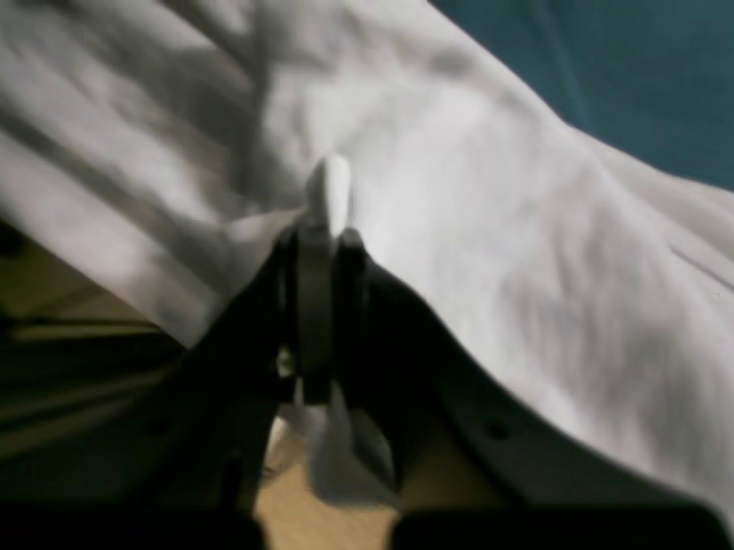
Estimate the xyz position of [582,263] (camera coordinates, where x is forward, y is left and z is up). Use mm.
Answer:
(153, -74, 4)

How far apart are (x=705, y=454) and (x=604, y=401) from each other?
3.3 cm

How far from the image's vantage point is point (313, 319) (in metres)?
0.094

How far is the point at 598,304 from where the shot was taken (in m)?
0.151

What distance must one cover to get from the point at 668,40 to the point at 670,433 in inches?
6.03

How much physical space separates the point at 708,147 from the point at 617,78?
0.144 feet

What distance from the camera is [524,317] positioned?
0.496ft

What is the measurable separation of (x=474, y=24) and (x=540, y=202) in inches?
3.77

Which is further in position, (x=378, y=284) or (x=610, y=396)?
(x=610, y=396)

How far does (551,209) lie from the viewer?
0.154 meters

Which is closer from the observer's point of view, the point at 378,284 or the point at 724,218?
the point at 378,284

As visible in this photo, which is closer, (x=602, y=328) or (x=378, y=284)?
(x=378, y=284)

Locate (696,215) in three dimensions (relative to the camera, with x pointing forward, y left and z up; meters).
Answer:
(0.168, -0.123, 0.022)

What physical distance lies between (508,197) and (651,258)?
5.0 cm

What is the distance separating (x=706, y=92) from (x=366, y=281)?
0.174 m

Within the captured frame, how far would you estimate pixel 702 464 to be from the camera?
0.144 metres

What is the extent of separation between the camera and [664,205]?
0.553 ft

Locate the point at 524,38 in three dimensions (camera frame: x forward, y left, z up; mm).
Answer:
(188, -68, 103)

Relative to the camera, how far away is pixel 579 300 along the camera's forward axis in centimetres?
15.2

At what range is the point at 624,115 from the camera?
0.180m

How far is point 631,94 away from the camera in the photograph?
18.1 centimetres
